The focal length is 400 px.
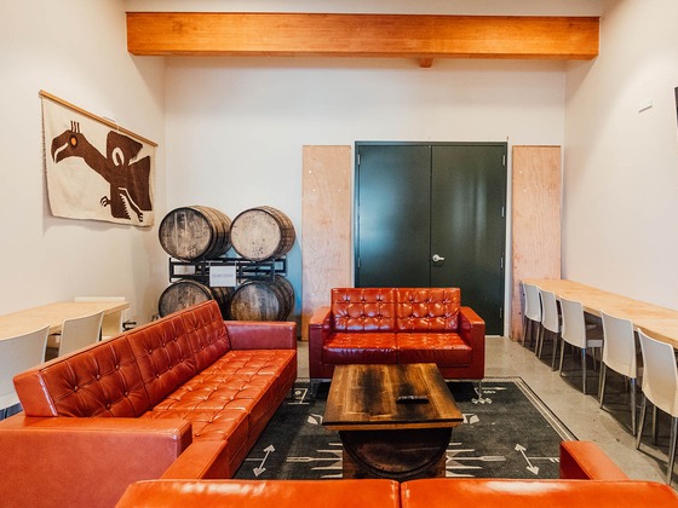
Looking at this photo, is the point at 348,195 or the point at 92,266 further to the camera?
the point at 348,195

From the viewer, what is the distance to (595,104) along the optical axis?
13.9 ft

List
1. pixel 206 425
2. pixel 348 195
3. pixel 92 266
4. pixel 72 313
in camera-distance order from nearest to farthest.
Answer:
pixel 206 425 < pixel 72 313 < pixel 92 266 < pixel 348 195

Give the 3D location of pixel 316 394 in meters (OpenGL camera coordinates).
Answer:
(-0.17, -1.19, -3.40)

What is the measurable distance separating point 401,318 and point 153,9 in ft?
14.6

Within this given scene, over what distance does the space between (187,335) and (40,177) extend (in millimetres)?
1940

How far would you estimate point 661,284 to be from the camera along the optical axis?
310 centimetres

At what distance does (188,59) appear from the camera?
5526 mm

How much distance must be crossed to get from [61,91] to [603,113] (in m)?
5.34

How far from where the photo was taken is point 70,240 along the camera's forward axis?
3.94 metres

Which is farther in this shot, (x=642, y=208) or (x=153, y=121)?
(x=153, y=121)

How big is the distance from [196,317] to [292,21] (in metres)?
3.51

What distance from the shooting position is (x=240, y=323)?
137 inches

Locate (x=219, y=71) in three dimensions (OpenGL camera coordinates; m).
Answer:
(-1.53, 2.41, -5.48)

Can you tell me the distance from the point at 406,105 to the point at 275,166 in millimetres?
1919

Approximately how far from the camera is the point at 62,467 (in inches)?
66.7

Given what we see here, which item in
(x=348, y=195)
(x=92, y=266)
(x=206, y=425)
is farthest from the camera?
(x=348, y=195)

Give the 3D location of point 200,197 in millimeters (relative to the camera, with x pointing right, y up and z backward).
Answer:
(-1806, 752, -5575)

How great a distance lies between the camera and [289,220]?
508cm

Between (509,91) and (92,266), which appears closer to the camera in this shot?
(92,266)

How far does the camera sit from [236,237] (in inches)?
177

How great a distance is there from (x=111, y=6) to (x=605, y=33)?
17.7ft

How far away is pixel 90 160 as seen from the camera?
13.6ft
